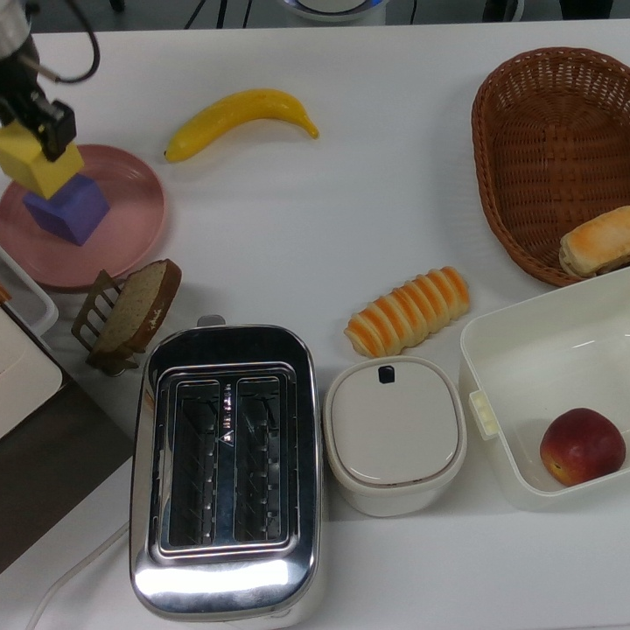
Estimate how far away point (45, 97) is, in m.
0.74
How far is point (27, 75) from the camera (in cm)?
71.1
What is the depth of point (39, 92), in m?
0.74
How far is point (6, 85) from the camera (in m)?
0.70
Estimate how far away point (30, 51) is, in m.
0.70
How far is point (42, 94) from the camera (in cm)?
74.0
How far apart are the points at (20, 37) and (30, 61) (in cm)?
4.1
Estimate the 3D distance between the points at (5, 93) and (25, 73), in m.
0.03
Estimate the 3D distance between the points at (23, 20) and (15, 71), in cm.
5.2
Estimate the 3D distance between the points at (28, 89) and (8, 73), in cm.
3.4
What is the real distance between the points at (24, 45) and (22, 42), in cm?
1.8
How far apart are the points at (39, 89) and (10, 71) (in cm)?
4.7
